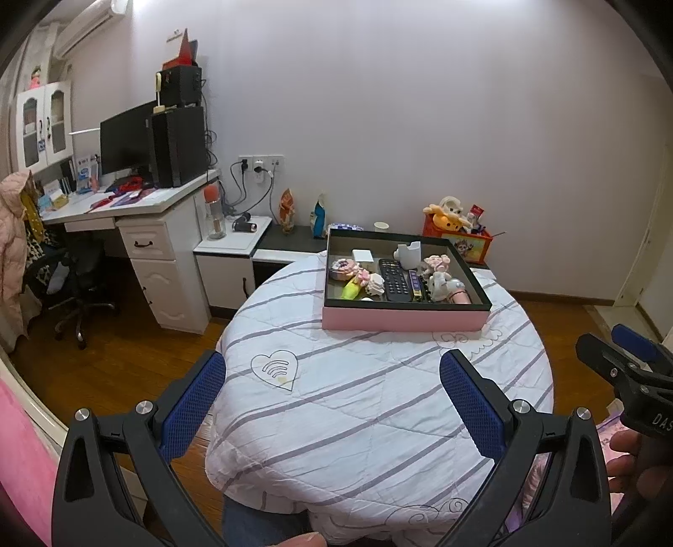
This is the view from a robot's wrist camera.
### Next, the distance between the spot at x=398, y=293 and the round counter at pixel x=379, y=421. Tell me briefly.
Close to 0.232 m.

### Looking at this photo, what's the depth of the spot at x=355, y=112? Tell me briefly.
I'd say 1.061 m.

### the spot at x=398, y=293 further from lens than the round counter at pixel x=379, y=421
yes

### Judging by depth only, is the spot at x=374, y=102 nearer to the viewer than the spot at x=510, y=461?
no

